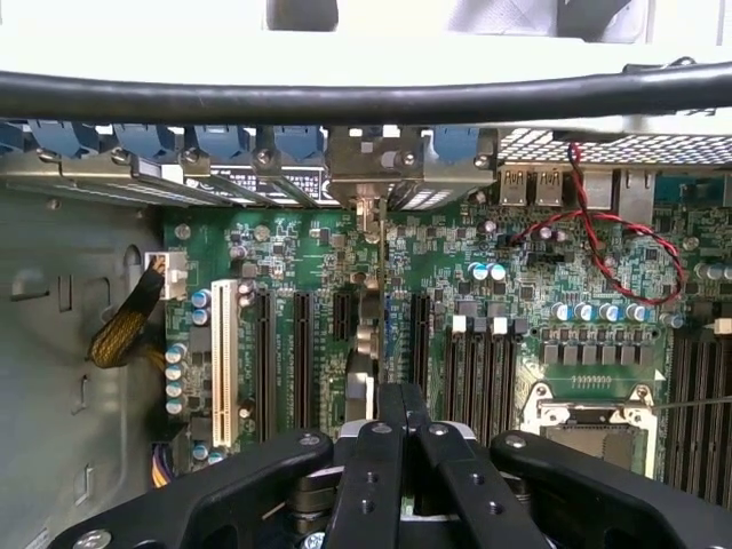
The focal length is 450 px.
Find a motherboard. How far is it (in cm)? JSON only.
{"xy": [515, 336], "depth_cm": 22.6}
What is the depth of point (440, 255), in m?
0.239
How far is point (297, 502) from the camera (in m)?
0.100
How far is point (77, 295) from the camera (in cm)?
18.0
